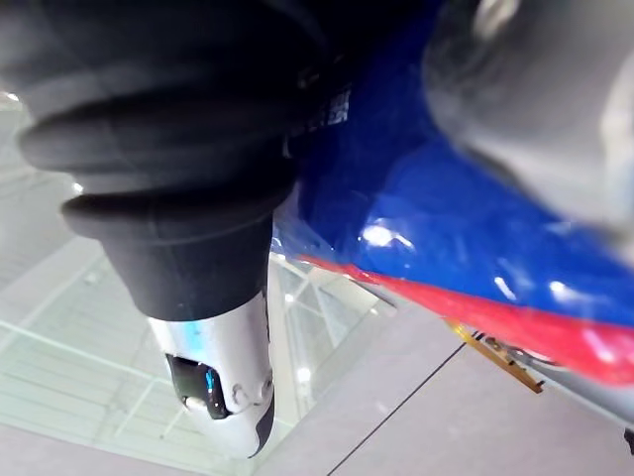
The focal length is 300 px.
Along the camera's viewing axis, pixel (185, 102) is 4.3cm out.
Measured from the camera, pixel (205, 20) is 3.9cm away.
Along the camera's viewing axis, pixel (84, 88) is 4.1cm out.
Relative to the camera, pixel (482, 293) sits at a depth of 6.2cm.
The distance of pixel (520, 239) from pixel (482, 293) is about 1.5cm.
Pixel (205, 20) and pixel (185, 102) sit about 1.1cm from each other.
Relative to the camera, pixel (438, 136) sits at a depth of 6.5cm.
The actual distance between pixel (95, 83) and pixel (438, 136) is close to 6.2cm.
